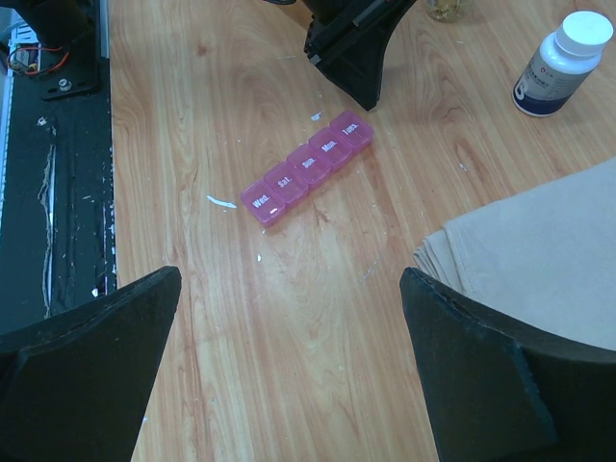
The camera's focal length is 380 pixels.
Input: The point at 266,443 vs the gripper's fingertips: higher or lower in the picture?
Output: lower
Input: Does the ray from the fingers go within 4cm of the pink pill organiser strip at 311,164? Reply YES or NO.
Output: NO
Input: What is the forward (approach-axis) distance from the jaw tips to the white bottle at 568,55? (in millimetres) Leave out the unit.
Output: 237
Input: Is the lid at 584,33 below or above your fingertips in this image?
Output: above
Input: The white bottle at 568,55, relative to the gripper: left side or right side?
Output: right
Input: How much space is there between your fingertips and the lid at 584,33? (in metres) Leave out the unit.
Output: 0.340
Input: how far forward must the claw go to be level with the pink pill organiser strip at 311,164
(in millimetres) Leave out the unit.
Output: 196
